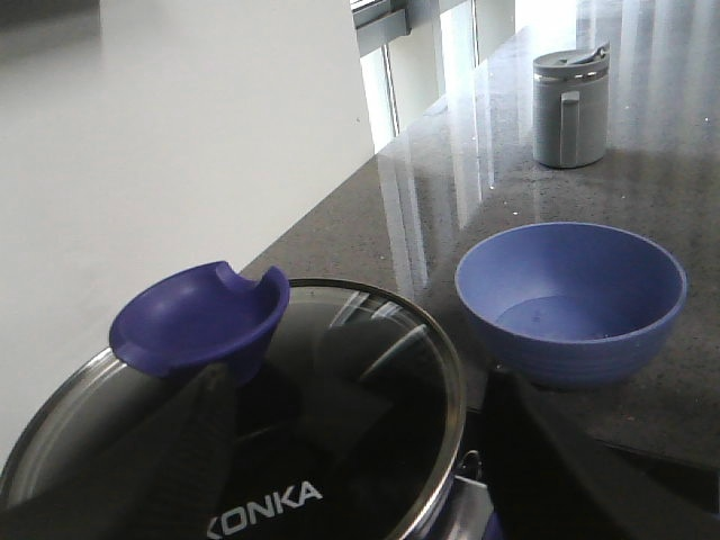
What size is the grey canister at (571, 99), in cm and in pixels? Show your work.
Real size ≈ 14.1 cm
Opposite edges: (571, 50), (571, 167)
Apparent size = 167 - 50 = 117 px
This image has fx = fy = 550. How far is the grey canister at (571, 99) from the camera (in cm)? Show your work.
Distance from the camera = focal length * real size / apparent size = 550 * 14.1 / 117 = 66.3 cm
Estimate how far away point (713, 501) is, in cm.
29.5
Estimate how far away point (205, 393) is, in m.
0.094
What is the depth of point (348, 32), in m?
0.733
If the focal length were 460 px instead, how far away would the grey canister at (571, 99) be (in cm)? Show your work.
Distance from the camera = focal length * real size / apparent size = 460 * 14.1 / 117 = 55.4 cm
